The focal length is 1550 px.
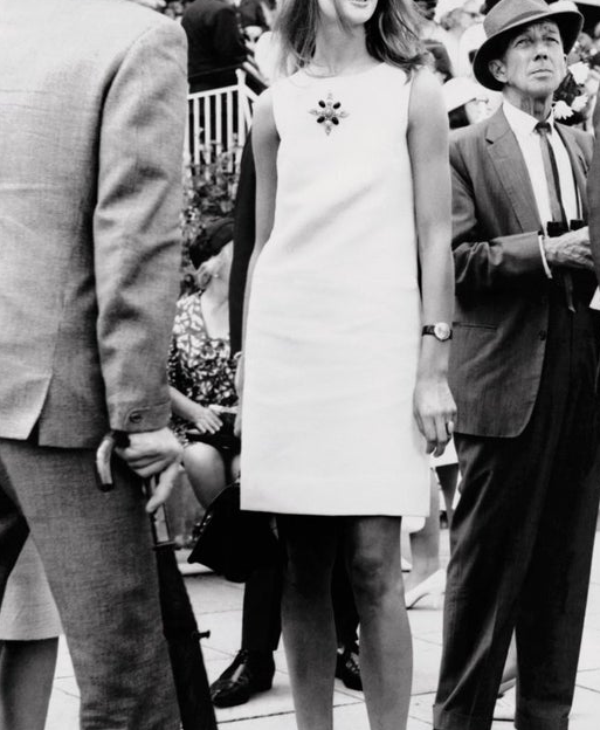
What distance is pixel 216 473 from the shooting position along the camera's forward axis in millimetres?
6078

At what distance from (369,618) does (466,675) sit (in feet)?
2.54

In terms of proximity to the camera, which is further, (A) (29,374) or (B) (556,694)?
(B) (556,694)

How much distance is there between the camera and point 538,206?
165 inches

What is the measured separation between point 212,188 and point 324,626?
5.75 meters

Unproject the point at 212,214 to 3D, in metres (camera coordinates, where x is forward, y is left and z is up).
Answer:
(8.97, 0.51, 0.87)

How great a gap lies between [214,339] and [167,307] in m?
4.15

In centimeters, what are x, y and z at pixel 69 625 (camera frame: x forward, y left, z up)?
(271, 40, -46)

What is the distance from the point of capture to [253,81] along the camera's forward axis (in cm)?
1140

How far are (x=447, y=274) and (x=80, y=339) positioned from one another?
1.13 metres

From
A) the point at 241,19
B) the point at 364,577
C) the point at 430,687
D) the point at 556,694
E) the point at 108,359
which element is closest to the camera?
the point at 108,359

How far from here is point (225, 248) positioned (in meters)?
6.85

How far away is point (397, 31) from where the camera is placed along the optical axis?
3656 millimetres

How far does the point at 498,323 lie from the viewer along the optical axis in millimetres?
4185

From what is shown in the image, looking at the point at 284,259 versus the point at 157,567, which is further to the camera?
the point at 284,259

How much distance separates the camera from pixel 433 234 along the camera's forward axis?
3522 millimetres

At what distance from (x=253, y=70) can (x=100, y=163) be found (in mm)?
8774

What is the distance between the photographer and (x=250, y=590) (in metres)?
4.96

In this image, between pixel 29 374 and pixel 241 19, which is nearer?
pixel 29 374

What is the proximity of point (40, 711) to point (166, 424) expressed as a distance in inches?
35.9

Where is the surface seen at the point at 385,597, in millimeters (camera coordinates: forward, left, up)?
(3481, -192, -522)

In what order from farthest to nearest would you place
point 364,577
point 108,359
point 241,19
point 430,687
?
point 241,19 → point 430,687 → point 364,577 → point 108,359

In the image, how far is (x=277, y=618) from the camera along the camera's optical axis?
5.02m
